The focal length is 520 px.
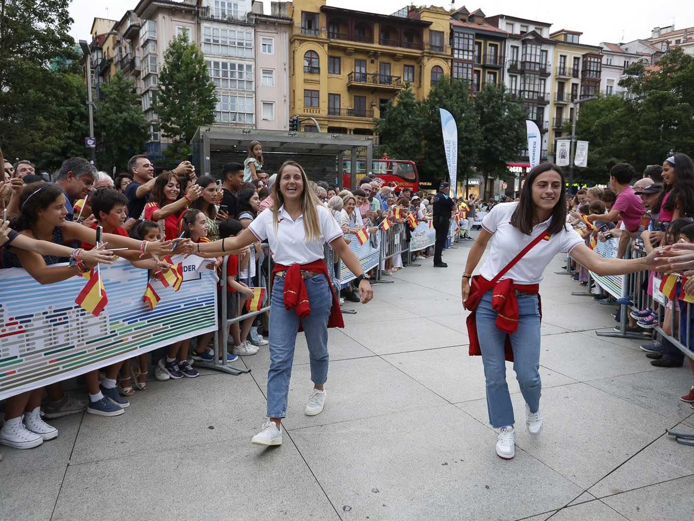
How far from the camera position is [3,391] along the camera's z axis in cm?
332

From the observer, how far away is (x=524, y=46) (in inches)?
2312

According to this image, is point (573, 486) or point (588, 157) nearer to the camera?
point (573, 486)

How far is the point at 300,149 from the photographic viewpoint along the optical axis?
1749cm

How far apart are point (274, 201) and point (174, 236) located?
5.69ft

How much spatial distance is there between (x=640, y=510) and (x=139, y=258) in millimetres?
3729

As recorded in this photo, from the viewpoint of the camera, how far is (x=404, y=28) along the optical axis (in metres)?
48.8

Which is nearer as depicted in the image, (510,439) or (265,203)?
(510,439)

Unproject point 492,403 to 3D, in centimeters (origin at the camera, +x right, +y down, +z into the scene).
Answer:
(96, 95, 350)

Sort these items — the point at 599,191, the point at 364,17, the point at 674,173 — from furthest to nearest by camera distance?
the point at 364,17 → the point at 599,191 → the point at 674,173

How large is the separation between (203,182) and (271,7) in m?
46.0

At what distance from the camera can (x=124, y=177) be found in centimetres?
810

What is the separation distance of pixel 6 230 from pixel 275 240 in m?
1.59

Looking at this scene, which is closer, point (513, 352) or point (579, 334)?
point (513, 352)

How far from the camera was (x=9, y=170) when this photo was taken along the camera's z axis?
20.0ft

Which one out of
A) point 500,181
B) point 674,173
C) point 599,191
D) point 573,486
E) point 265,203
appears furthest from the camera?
point 500,181

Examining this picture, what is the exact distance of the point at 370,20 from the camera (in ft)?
155

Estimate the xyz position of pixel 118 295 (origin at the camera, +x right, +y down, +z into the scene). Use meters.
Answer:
(-1.79, 0.28, 4.06)

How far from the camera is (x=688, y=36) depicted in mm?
80228

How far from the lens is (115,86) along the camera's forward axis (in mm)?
34669

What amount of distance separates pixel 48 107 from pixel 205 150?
6755 millimetres

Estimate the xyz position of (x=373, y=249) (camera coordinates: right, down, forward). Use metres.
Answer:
(0.48, -0.20, 9.77)

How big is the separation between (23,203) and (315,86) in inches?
1754
